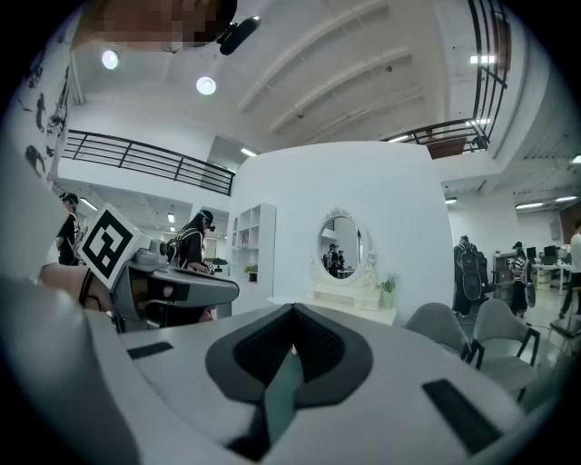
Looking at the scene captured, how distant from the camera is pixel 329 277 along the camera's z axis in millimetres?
1218

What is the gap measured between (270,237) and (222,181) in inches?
106.85

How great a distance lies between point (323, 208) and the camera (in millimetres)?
1405

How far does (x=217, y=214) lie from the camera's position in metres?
3.330

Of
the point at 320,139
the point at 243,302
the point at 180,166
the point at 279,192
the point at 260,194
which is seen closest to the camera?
the point at 243,302

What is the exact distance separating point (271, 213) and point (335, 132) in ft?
13.807

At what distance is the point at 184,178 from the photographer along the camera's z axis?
9.070 feet

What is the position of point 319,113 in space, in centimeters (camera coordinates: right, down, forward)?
(85.7, -383.3, 355.0)

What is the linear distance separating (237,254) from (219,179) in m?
2.511

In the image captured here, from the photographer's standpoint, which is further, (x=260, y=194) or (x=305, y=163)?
(x=260, y=194)

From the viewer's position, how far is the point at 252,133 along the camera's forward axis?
157.05 inches

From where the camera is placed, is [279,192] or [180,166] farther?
[180,166]

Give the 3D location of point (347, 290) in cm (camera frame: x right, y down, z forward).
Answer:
(45.7, 47.3, 105.4)

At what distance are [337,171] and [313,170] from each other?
33.6 centimetres

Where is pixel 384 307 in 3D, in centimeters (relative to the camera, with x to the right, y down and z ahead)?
(66.9, 53.8, 81.9)

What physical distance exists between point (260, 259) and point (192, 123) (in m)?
4.659

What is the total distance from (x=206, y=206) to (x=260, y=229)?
2.112m

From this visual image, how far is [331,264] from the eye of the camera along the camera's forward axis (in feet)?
4.132

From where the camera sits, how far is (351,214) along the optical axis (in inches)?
45.05

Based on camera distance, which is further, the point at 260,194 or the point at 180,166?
the point at 180,166

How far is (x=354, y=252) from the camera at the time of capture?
1120 millimetres

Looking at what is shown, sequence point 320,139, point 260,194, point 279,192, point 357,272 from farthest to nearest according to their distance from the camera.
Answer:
point 320,139 > point 260,194 > point 279,192 > point 357,272

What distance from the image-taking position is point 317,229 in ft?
4.573
